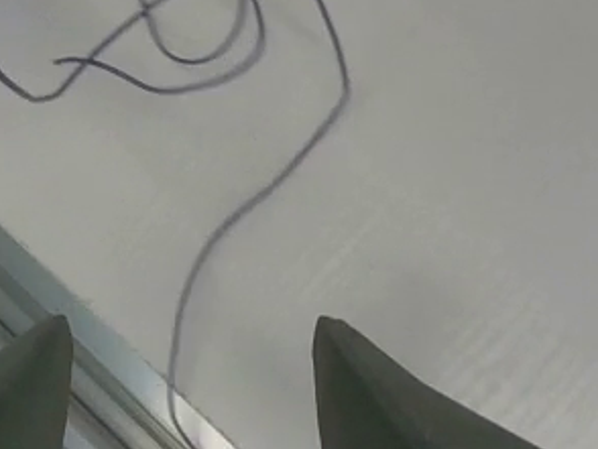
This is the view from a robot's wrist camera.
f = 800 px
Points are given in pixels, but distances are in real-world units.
Pixel 552,41 lies at a distance from pixel 456,118 of about four centimetres.
In this image, the depth of pixel 456,118 is roughly thirty-one centimetres.
Pixel 161,263 sits thirty-two centimetres from the camera.
The estimated depth of pixel 546,112 from the camera is thirty-one centimetres.
The camera is separated from pixel 493,72 by thirty-one centimetres.
